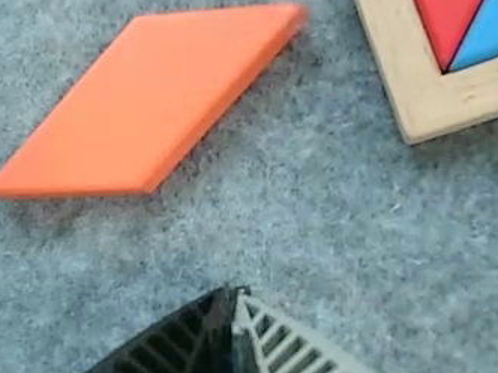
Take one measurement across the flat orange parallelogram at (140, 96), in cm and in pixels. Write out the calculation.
Real size ≈ 2.6 cm
Endpoints: (98, 58), (195, 145)
Size in the image = √((195 − 98)² + (145 − 58)²) = 130 px
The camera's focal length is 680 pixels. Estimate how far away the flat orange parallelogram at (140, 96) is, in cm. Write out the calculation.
Distance = focal length × real size ÷ size in the image = 680 × 2.6 ÷ 130 = 13.6 cm
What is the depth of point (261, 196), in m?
0.136
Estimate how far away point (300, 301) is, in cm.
13.3
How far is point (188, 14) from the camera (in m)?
0.132
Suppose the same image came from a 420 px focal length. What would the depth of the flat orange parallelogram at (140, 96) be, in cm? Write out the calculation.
Distance = focal length × real size ÷ size in the image = 420 × 2.6 ÷ 130 = 8.4 cm
